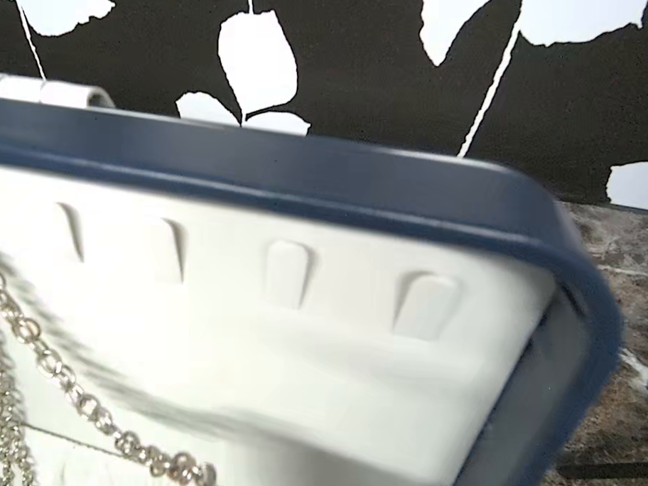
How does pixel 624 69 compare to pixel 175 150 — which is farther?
pixel 624 69

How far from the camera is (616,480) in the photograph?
295 millimetres

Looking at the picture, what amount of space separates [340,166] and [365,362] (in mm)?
45

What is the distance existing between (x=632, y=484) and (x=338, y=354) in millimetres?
261

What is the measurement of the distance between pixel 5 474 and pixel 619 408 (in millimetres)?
327

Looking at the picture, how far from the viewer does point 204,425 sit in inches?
4.96

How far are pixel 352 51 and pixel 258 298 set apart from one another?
0.344 m

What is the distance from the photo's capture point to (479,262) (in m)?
0.091

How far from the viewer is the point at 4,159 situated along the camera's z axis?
7.6 cm

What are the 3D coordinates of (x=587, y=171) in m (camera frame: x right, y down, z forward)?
(0.201, -0.053, 0.450)

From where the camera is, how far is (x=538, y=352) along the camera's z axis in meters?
0.097

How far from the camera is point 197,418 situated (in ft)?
0.410

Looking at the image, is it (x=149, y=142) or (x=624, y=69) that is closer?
(x=149, y=142)

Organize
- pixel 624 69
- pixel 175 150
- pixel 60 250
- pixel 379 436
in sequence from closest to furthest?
pixel 175 150, pixel 60 250, pixel 379 436, pixel 624 69

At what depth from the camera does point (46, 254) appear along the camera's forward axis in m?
0.101

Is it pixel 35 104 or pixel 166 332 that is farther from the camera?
pixel 166 332

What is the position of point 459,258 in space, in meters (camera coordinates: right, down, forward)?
(0.022, 0.003, 0.091)

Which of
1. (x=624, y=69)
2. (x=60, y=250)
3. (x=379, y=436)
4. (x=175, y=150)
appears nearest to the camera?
(x=175, y=150)

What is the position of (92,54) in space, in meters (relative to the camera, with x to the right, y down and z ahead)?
(-0.231, -0.177, 0.439)

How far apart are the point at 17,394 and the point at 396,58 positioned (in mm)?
361

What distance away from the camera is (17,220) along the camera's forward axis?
0.315ft

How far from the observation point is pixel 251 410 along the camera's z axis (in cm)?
12.0

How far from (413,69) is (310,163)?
0.355 meters
